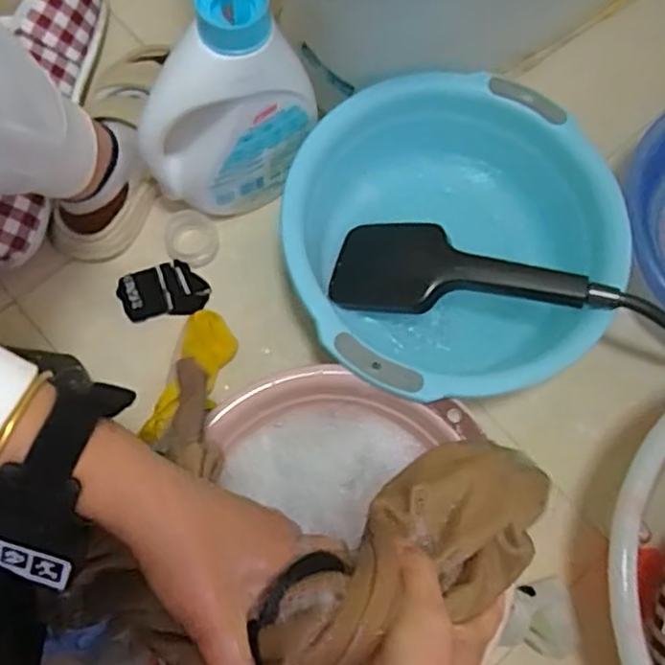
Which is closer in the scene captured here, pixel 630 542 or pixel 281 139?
pixel 630 542

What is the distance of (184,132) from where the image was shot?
60.7 centimetres

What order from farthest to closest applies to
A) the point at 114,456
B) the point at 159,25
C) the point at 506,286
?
the point at 159,25 → the point at 506,286 → the point at 114,456

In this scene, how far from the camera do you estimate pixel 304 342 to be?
70.3 centimetres

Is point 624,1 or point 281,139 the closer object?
point 281,139

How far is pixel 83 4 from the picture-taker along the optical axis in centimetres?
75.1

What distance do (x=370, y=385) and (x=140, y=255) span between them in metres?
0.290

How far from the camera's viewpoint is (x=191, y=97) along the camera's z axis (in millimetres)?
568

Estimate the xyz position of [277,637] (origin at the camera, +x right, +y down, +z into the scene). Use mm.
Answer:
(-26, 145, 327)

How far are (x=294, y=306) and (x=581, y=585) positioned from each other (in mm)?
385

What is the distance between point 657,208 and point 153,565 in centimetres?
64.2

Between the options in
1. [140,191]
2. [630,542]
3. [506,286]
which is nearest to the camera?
[630,542]

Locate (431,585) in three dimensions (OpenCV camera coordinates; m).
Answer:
(0.053, 0.135, 0.367)

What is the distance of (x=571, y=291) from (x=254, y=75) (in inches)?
12.84

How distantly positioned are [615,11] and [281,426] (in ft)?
2.114

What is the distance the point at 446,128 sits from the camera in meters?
0.694

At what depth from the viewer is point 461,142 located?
0.700m

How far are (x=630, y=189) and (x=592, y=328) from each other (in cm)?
21.0

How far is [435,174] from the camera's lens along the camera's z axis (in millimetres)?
720

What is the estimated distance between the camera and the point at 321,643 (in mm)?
329

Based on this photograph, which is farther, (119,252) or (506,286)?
(119,252)

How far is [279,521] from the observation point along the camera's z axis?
0.358 m

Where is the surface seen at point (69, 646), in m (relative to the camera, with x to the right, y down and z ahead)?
(-0.230, 0.275, 0.603)
